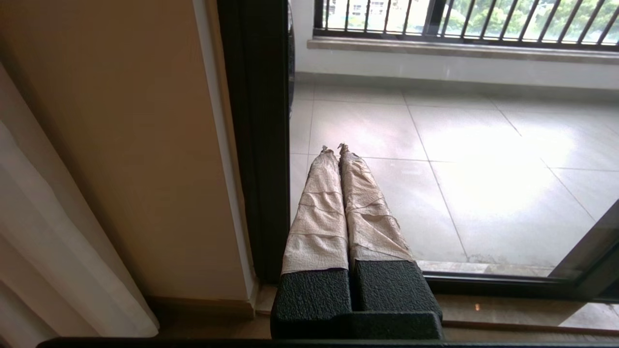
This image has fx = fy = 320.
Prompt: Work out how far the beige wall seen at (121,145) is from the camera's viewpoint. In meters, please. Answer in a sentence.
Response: Measured from the camera, the beige wall seen at (121,145) is 0.44 m away.

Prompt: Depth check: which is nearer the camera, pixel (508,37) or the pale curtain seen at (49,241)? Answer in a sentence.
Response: Of pixel (508,37) and the pale curtain seen at (49,241), the camera is closer to the pale curtain seen at (49,241).

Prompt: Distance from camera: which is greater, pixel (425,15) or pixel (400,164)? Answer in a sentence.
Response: Out of pixel (425,15) and pixel (400,164), the one further from the camera is pixel (425,15).

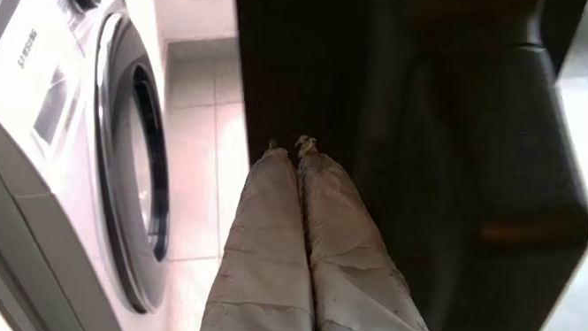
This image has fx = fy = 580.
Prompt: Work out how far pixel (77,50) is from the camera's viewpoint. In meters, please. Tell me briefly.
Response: Measured from the camera, pixel (77,50) is 0.71 m away.

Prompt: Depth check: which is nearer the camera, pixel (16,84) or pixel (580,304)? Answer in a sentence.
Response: Of pixel (16,84) and pixel (580,304), the camera is closer to pixel (16,84).

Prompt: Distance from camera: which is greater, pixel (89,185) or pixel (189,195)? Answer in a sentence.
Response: Out of pixel (89,185) and pixel (189,195), the one further from the camera is pixel (189,195).

